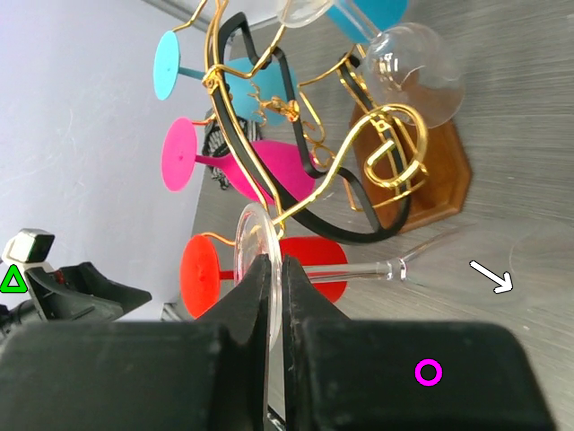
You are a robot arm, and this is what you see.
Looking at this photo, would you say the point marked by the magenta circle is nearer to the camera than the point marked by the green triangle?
yes
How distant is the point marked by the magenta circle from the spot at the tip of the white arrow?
15.7 inches
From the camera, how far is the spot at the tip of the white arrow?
14.1 inches
